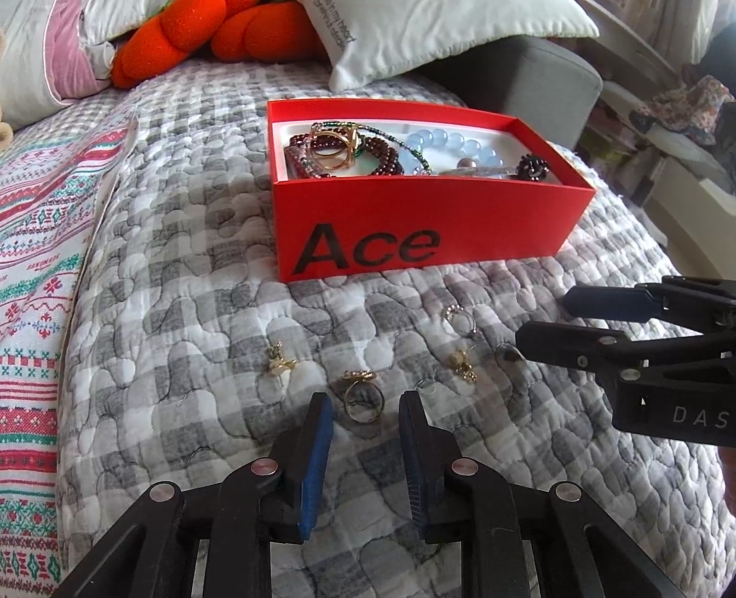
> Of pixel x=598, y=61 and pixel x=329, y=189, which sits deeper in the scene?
pixel x=598, y=61
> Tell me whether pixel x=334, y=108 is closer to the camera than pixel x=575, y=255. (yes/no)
Yes.
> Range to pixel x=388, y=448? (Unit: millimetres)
118
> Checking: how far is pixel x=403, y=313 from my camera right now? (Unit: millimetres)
159
